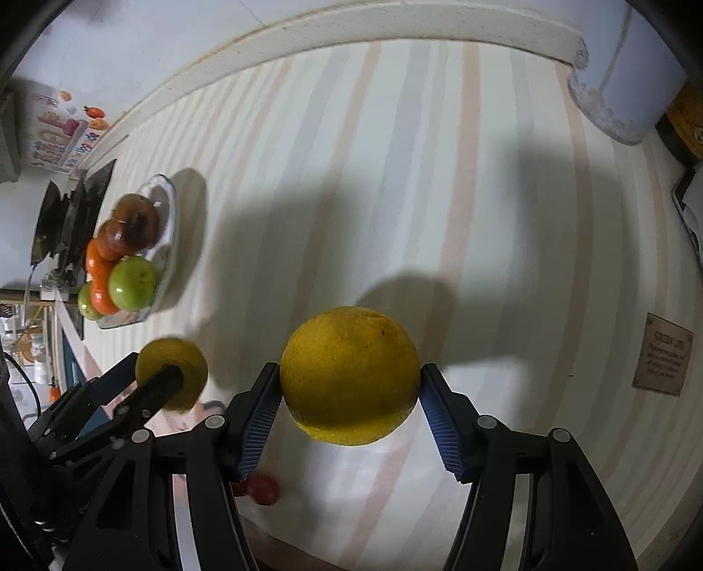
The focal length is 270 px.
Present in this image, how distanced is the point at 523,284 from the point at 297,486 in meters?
0.205

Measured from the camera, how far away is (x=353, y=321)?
94 mm

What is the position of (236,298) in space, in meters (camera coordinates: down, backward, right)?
(0.000, -0.190, -0.084)

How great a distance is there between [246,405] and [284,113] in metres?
0.220

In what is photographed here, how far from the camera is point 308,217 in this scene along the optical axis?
172 millimetres

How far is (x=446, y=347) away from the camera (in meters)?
0.140

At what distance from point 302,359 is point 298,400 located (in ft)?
0.049

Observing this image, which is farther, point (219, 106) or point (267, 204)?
point (219, 106)

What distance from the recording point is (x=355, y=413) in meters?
0.085

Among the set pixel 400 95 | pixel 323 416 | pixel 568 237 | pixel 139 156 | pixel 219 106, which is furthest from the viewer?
pixel 139 156

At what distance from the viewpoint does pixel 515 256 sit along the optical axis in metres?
0.128

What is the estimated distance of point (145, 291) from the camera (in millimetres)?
189

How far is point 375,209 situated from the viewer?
15.6cm

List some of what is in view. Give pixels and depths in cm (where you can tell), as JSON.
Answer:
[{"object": "brown label", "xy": [664, 356]}, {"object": "larger yellow fruit", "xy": [349, 378], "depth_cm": 8.4}]

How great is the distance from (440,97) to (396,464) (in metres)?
0.244

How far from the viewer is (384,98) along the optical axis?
0.156 m

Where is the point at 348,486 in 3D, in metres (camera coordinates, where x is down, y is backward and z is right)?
(0.128, -0.154, 0.000)

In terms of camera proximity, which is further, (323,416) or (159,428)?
(159,428)
